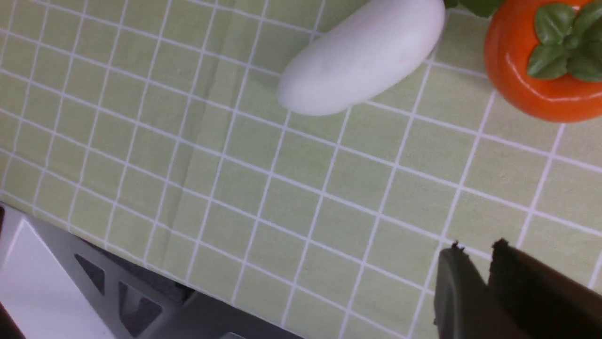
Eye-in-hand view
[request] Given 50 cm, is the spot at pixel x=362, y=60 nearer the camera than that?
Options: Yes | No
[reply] Yes
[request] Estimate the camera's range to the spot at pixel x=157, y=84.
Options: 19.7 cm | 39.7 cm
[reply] 39.7 cm
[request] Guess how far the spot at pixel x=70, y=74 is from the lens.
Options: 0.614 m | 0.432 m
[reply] 0.432 m
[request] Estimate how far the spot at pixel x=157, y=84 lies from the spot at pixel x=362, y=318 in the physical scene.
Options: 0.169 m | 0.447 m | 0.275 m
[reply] 0.275 m
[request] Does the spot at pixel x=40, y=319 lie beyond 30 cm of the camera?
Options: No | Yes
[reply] Yes
